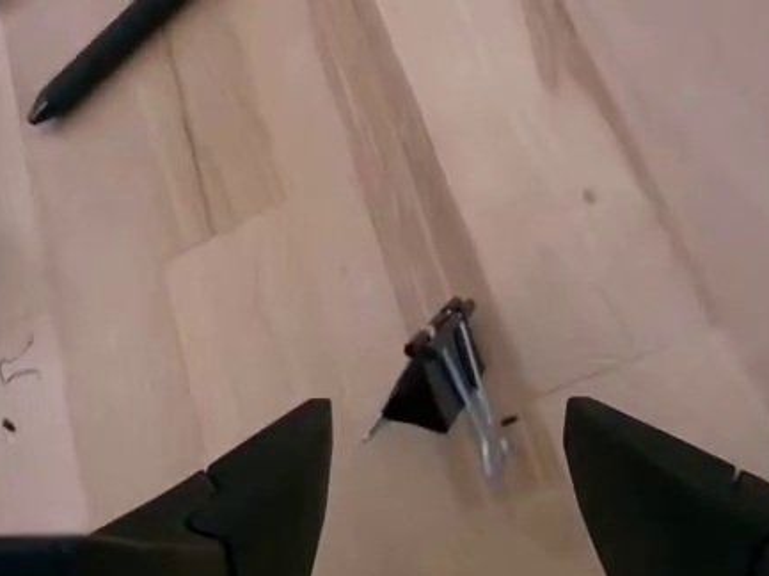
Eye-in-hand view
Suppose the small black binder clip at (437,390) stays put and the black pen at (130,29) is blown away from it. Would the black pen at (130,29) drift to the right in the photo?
no

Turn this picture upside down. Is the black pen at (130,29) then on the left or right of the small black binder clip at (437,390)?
right

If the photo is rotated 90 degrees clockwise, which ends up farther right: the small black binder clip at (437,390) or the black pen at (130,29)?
the black pen

